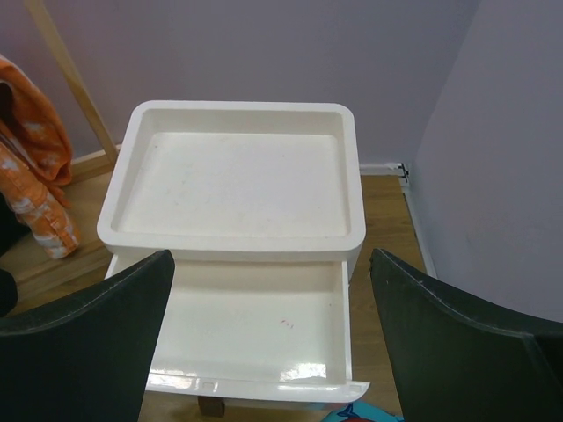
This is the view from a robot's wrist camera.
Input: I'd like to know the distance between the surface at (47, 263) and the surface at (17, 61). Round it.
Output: ~34 cm
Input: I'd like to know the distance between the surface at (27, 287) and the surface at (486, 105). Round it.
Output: ~76 cm
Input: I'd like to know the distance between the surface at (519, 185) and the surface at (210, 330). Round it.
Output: ~42 cm
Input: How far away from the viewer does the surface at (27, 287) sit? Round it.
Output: ~55 cm
